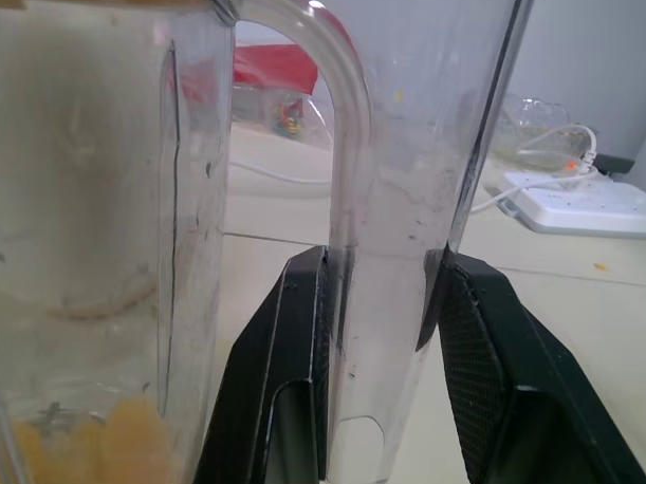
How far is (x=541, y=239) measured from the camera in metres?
0.40

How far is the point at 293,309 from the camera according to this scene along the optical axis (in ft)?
0.23

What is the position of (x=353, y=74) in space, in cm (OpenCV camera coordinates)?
(0.5, -2.9, 7.2)

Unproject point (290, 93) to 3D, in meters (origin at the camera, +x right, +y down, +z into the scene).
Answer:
(-0.040, -0.181, 0.507)

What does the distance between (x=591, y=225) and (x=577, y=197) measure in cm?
4.0

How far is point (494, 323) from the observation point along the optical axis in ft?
0.22

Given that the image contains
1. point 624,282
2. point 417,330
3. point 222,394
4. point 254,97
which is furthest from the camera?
point 254,97

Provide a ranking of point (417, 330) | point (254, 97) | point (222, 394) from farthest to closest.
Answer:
point (254, 97) > point (417, 330) > point (222, 394)

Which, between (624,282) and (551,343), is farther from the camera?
(624,282)

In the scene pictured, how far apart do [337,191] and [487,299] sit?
1.34 inches

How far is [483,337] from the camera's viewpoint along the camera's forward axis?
67 mm

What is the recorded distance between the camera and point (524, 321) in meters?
0.07

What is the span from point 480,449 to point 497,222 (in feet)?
1.25

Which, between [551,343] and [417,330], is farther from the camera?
[417,330]

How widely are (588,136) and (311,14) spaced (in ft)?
1.80

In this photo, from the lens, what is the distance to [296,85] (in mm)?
510

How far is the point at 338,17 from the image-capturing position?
6.7cm

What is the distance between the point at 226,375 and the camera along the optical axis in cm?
6.2

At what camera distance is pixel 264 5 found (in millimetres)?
71

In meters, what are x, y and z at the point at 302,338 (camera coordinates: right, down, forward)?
(-0.003, 0.015, 0.066)

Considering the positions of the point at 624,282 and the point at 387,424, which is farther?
the point at 624,282

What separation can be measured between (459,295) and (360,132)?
36 millimetres

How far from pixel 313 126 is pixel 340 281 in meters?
0.46
